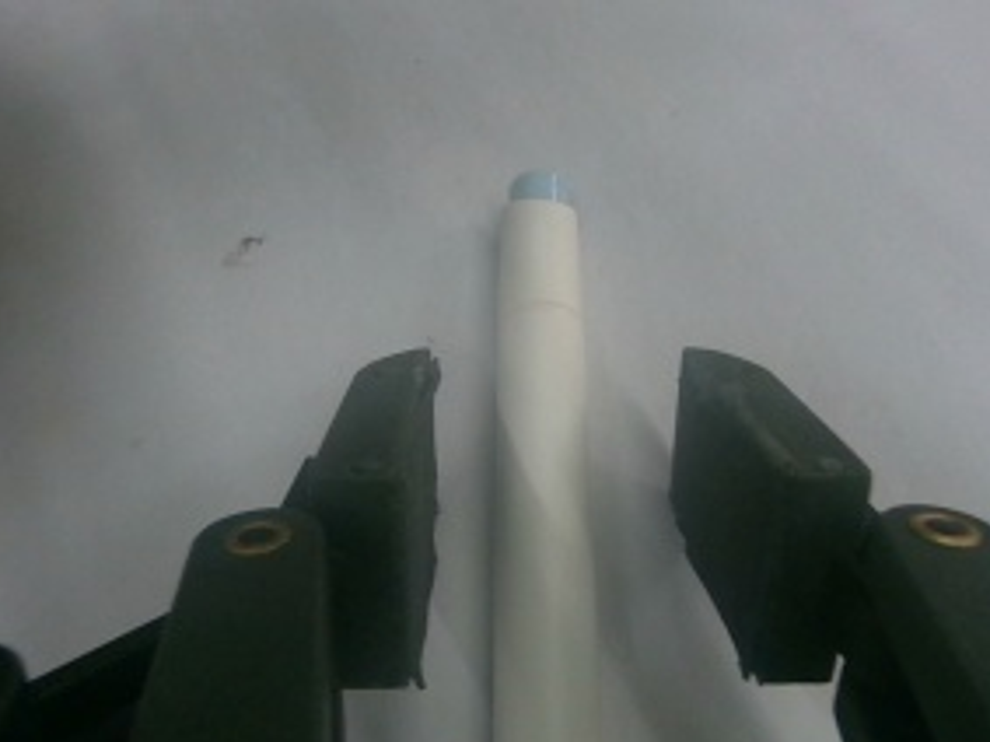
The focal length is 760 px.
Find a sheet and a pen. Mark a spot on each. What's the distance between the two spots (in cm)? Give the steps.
Sheet: at (900, 211), depth ≈ 13.7 cm
Pen: at (540, 456), depth ≈ 10.1 cm
Difference across the image ≈ 8.0 cm
Depth difference = 13.7 - 10.1 = 3.6 cm
Distance = √(difference across the image² + depth difference²) = √(8.0² + 3.6²) = 8.8 cm
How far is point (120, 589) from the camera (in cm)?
10.1
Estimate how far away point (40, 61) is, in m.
0.15
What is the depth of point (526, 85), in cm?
15.1
